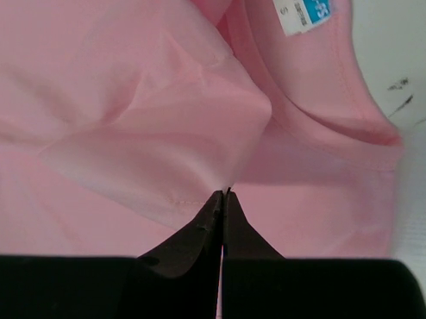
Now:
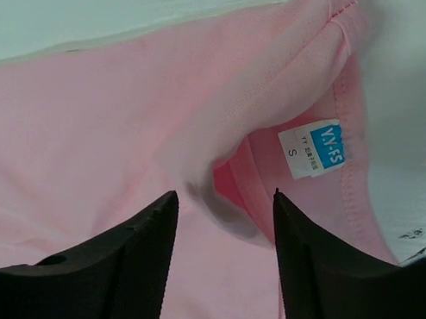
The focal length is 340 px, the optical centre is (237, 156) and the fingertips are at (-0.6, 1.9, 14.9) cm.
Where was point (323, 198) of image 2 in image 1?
[312, 52]
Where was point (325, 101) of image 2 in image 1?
out of view
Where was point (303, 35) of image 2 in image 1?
out of view
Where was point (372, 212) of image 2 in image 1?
[357, 63]
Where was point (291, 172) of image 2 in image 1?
[283, 30]
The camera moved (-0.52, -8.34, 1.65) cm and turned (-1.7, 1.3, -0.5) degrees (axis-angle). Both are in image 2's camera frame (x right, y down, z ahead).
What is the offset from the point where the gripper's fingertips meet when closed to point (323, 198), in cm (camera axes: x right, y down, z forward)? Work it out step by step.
Match in image 1: (312, 52)
Lens distortion: small
Corrected for the turn = (312, 52) rotated by (1.7, -1.3, 0.5) degrees = (306, 42)
Parallax in y = 42 − 198 = -156 px
Pixels from centre = 42 − 156 = -114 px
Depth = (focal length × move down − pixels from centre × move ahead) / parallax = (340 × (-8.34) − (-114) × 1.65) / (-156) = (-2835.6 − (-188.1)) / (-156) = -2647.5 / (-156) = 17.0 cm
Right of the camera = (x − centre x) × depth / focal length = (323 − 237) × 17.0 / 340 = 4.3 cm
Down from the camera = (y − centre y) × depth / focal length = (198 − 156) × 17.0 / 340 = 2.1 cm
Offset = (right, down, depth) − fingertips = (4.3, 2.1, 17.0) − (-0.6, 1.9, 14.9) = (4.9, 0.2, 2.1) cm
Would closing now pinch that exact spot? maybe
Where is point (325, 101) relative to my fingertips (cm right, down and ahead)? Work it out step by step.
Match in image 1: out of view, so can't triangulate
Estimated depth ≈ 15.4 cm
Right of the camera = (x − centre x) × depth / focal length = (325 − 237) × 15.4 / 340 = 4.0 cm
Down from the camera = (y − centre y) × depth / focal length = (101 − 156) × 15.4 / 340 = -2.5 cm
Offset = (right, down, depth) − fingertips = (4.0, -2.5, 15.4) − (-0.6, 1.9, 14.9) = (4.6, -4.4, 0.5) cm
Would closing now pinch that exact spot? no
